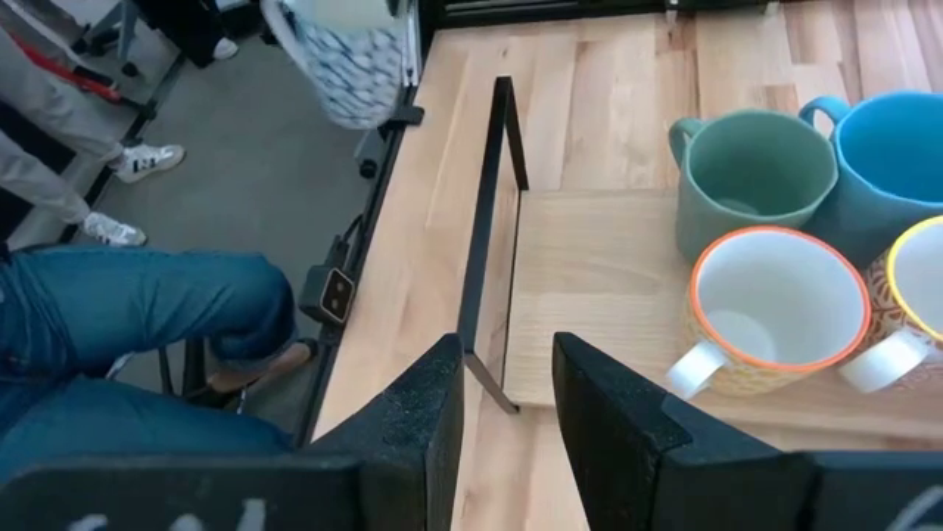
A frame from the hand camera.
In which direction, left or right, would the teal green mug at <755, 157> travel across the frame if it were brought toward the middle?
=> Left
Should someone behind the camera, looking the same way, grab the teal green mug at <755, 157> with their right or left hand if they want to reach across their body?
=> Left
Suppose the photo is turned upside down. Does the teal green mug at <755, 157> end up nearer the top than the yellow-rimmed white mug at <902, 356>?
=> No
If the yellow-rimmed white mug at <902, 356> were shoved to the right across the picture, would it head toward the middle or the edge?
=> The edge
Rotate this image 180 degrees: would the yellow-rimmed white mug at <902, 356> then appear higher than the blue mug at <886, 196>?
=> Yes
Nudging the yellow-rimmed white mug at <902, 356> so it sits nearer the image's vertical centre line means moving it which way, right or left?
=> Left
